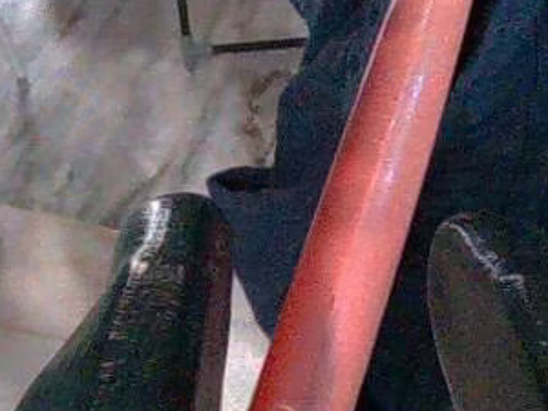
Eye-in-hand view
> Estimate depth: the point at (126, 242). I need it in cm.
9.4 centimetres.
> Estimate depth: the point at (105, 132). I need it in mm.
Roughly 1312 millimetres.
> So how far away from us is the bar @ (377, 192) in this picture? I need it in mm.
Around 88 millimetres.
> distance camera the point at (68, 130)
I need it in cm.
The point at (68, 130) sits about 131.6 centimetres away.
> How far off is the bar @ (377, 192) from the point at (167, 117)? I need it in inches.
~50.4 inches
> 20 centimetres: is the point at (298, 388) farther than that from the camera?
No.
